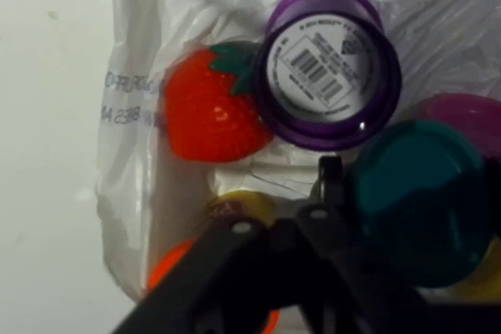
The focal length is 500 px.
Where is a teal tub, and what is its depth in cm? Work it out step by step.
Pixel: (423, 191)
Endpoints: (409, 120), (430, 287)
Size in pixels = sqrt((430 - 409)^2 + (287 - 120)^2) = 168 px
Physical size: about 5.1 cm
Depth = focal length * physical size / size in pixels = 500 * 5.1 / 168 = 15.2 cm
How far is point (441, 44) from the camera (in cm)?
20.4
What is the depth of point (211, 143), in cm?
18.4
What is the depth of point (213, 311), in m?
0.092
